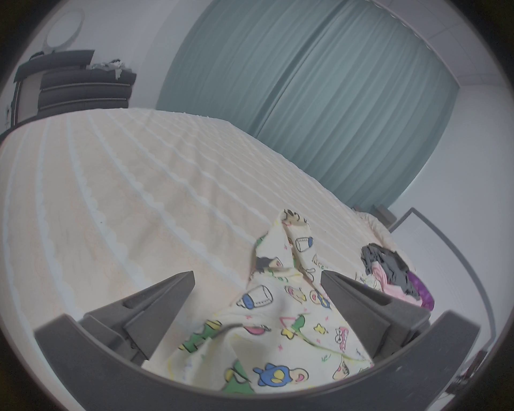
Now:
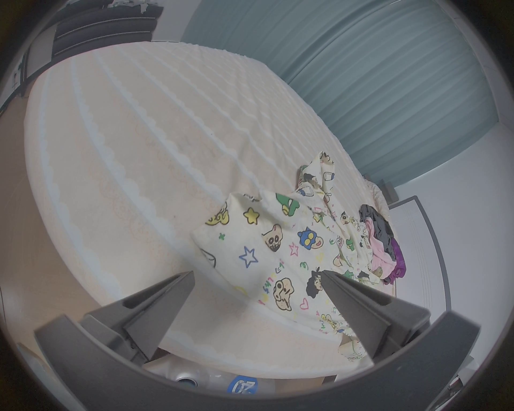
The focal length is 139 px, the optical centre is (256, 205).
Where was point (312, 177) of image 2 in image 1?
[271, 262]
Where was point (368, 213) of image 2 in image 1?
[373, 256]
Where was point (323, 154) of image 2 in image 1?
[287, 213]
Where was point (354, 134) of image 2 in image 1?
[331, 169]
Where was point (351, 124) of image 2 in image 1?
[326, 161]
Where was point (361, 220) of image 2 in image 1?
[368, 270]
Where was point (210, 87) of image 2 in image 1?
[136, 153]
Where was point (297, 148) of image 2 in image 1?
[257, 208]
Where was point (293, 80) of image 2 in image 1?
[260, 133]
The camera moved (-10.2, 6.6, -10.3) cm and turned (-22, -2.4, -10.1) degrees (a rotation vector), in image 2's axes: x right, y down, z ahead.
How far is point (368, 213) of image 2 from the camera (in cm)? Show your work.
Match in image 1: (373, 256)
Lens distortion: too large to triangulate
Depth by eye: about 57.7 cm
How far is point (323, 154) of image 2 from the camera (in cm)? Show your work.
Match in image 1: (287, 213)
Lens distortion: too large to triangulate
Depth by eye: about 31.5 cm
